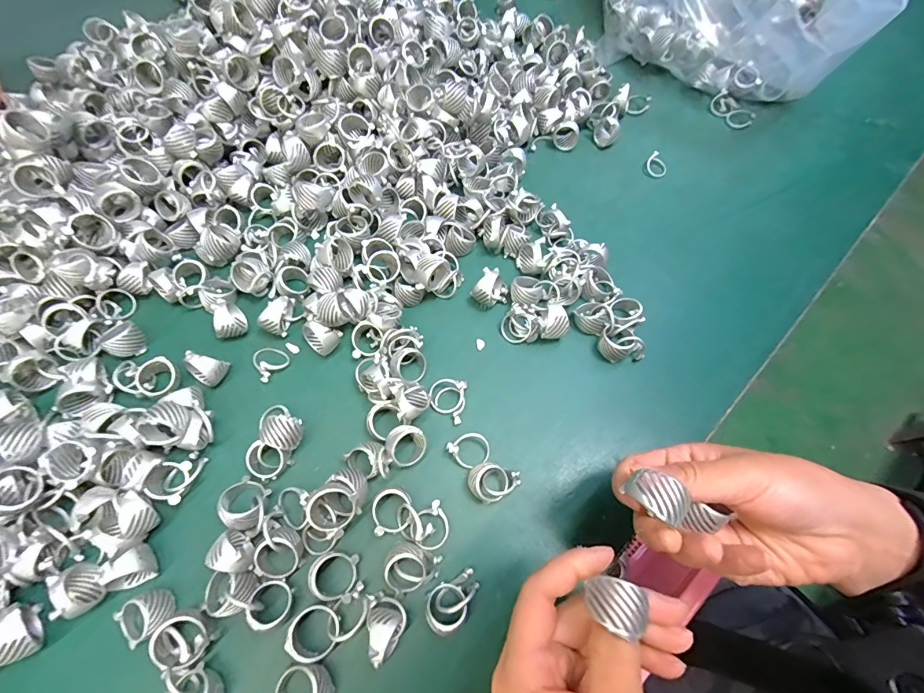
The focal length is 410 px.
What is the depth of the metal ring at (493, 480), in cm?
24.6
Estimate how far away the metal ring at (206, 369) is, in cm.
26.4
